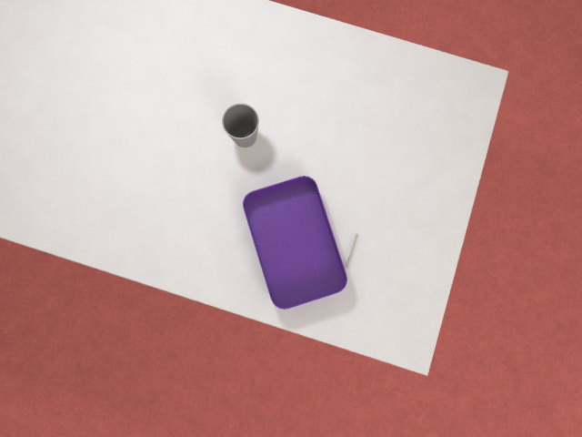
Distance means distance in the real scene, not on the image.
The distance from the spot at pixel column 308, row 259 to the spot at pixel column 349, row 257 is 9.1 cm.
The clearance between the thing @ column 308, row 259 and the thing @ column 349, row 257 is 0.9 cm.
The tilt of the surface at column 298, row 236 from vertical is 90°.
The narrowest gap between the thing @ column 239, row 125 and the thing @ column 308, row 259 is 10.5 cm.
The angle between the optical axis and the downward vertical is 8°.
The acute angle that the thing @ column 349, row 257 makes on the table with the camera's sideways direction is 72°.
